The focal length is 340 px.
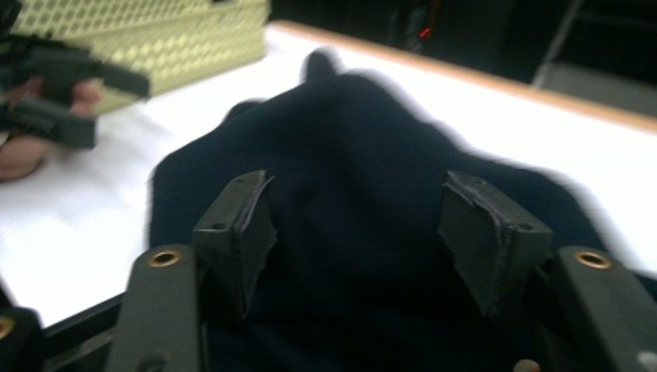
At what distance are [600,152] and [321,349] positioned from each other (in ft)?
1.139

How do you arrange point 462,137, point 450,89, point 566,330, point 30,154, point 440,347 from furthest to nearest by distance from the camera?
point 450,89 > point 462,137 > point 30,154 > point 440,347 > point 566,330

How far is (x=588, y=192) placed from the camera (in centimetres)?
28.5

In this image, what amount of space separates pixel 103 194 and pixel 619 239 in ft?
1.278

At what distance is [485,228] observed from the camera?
3.32 inches

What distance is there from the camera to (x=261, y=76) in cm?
44.7

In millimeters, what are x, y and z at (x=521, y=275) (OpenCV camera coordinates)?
(44, 20, 76)

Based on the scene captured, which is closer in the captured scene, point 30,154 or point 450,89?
point 30,154

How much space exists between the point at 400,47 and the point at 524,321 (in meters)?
2.005

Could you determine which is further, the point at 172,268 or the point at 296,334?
the point at 296,334

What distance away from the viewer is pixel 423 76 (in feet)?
1.543

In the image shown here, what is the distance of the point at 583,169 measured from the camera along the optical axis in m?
0.312

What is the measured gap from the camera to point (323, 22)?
57.76 inches

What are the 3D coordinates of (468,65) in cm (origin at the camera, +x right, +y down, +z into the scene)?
(71.0, -60.4, 169.2)

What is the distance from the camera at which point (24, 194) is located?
0.843 ft

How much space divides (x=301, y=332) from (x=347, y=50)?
1.571 ft

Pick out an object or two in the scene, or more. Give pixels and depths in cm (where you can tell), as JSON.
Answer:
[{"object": "garment", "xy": [364, 140]}, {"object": "basket", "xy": [155, 39], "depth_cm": 36.8}]

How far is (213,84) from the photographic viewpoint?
0.424m
